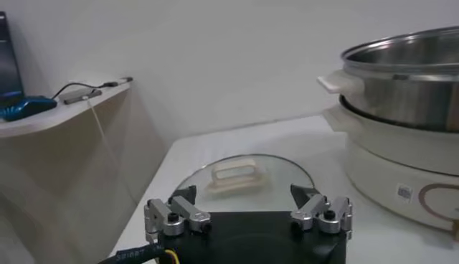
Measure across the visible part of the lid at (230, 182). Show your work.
Actual span ≈ 27.7 cm
Opposite edges: (181, 183), (312, 181)
Span in the image = √((312 − 181)² + (183 − 181)²) = 131 px
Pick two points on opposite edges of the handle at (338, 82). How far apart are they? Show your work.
Actual span ≈ 6.4 cm
Opposite edges: (318, 82), (363, 82)
Span in the image = 363 − 318 = 45 px
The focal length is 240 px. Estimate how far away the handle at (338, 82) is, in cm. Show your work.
Depth = focal length × actual span ÷ span in the image = 240 × 6.4 ÷ 45 = 34.1 cm
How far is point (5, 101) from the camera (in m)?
0.697
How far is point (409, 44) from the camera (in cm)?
43.1
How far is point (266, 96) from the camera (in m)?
0.725
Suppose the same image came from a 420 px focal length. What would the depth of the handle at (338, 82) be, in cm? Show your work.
Depth = focal length × actual span ÷ span in the image = 420 × 6.4 ÷ 45 = 59.7 cm
